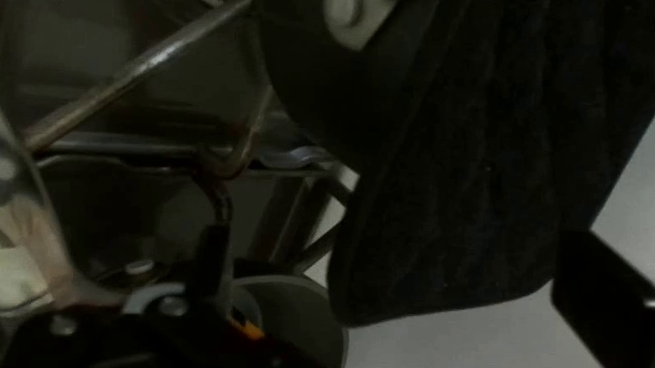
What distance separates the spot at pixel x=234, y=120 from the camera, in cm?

It's 29.3 cm away.

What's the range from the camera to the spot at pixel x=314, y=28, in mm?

The depth is 181 mm.

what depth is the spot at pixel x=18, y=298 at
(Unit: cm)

Around 14.4 cm.

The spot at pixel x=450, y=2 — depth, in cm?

Roughly 15.2 cm.

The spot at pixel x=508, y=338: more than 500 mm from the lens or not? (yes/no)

no

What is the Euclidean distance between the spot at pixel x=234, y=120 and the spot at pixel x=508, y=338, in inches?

About 9.7 in apart.

